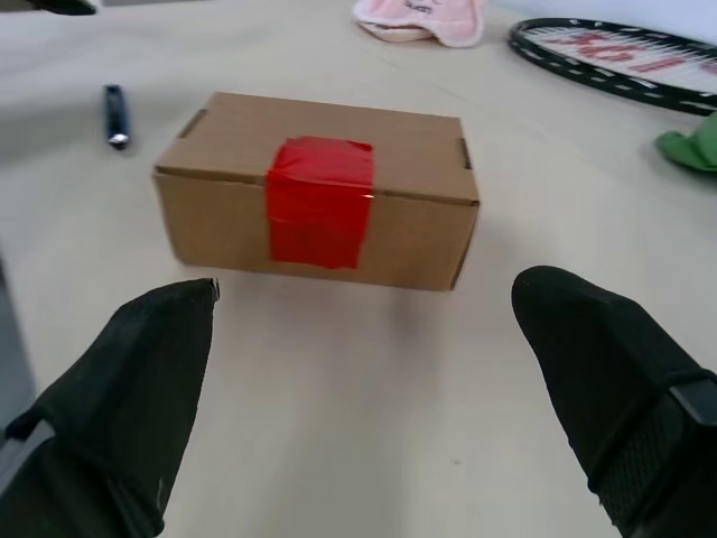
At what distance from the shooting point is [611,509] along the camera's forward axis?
6.9 centimetres

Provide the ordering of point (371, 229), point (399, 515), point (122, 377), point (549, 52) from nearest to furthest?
1. point (122, 377)
2. point (399, 515)
3. point (371, 229)
4. point (549, 52)

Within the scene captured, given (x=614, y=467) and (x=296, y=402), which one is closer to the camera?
(x=614, y=467)

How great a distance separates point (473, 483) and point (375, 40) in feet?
1.785

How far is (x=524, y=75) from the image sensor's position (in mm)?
482

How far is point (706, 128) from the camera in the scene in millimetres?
309

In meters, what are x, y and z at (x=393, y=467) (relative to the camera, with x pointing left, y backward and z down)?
(-0.016, -0.155, 0.072)

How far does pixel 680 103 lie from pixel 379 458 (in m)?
0.462

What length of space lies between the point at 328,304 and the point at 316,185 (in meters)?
0.059

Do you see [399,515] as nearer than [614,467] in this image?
No

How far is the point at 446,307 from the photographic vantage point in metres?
0.215

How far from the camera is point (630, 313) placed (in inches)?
2.79

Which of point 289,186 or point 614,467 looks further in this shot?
point 289,186

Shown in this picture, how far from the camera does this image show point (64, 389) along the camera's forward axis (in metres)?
0.059

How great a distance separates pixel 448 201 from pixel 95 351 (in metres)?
0.151

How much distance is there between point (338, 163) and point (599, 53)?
51.4 cm

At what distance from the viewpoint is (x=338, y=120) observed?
0.240m

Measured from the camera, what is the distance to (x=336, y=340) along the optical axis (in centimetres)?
19.6

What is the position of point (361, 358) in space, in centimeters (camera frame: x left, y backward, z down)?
(-0.5, -18.9, 4.0)

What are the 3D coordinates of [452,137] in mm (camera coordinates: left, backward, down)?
(-54, -234, -67)

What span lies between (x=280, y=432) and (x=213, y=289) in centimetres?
8.3

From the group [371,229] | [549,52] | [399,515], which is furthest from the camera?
[549,52]

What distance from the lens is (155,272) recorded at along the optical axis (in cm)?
22.1
